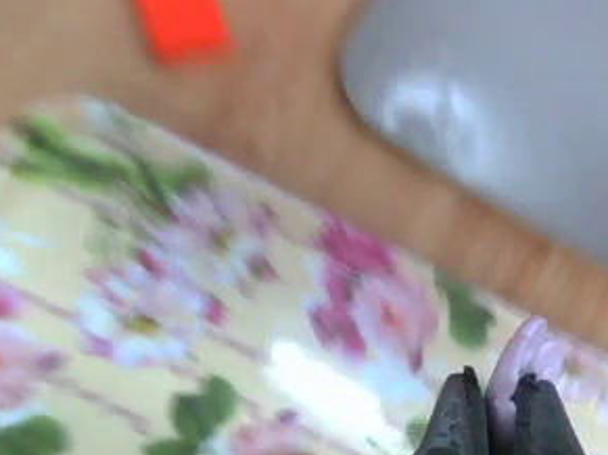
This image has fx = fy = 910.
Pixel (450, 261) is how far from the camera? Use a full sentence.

From the viewpoint of this photo, pixel (450, 261) is 330 millimetres away.

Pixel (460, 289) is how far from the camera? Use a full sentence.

From the viewpoint of this photo, pixel (460, 289) is 324 millimetres away.

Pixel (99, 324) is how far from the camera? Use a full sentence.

From the viewpoint of this photo, pixel (99, 324) is 306 millimetres away.

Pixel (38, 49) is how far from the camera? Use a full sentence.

From the viewpoint of this photo, pixel (38, 49) is 324 millimetres away.

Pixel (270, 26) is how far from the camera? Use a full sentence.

From the viewpoint of this photo, pixel (270, 26) is 338 millimetres away.

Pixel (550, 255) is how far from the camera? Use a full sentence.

From the viewpoint of this photo, pixel (550, 255) is 337 millimetres away.

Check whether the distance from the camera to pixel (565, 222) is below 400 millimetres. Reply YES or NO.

YES

